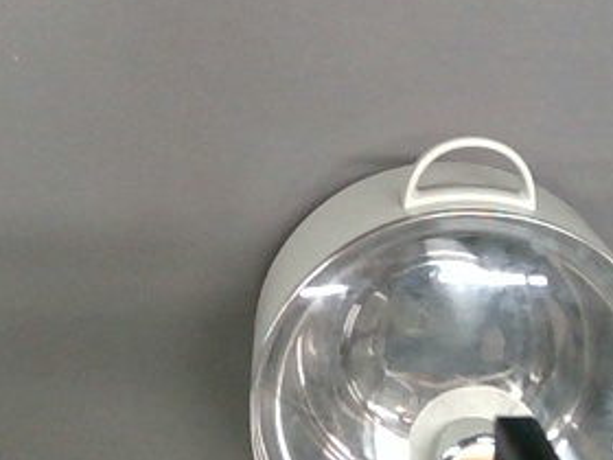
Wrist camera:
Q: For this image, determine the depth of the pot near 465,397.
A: around 43.7 cm
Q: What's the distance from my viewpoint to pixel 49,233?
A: around 59.2 cm
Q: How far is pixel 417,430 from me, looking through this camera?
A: around 45.0 cm
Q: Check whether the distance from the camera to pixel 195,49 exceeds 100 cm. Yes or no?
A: no
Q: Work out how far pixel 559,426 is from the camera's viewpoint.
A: around 55.4 cm
